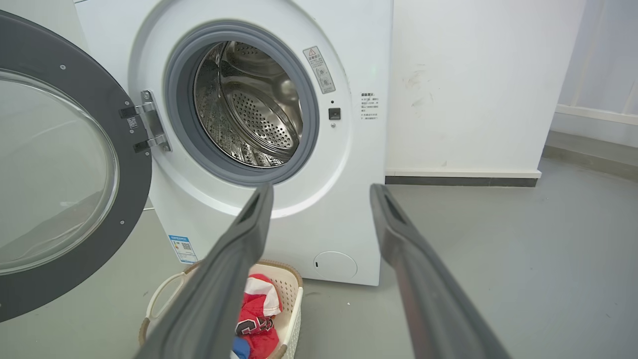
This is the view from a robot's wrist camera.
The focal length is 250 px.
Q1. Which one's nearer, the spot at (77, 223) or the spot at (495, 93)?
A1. the spot at (77, 223)

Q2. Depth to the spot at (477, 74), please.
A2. approx. 89 cm

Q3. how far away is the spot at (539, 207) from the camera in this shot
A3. approx. 91 cm

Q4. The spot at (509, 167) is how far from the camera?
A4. approx. 102 cm

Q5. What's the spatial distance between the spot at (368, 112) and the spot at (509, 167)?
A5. approx. 93 cm

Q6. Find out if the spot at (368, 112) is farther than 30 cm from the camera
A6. yes

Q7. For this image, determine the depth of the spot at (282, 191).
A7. approx. 58 cm

